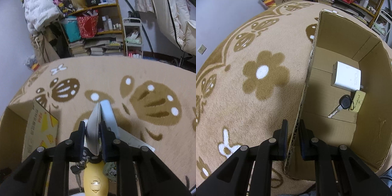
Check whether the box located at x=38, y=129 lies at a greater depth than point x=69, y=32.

Nope.

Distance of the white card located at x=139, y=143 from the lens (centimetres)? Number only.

16.3

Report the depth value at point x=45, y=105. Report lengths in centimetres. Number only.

28.8

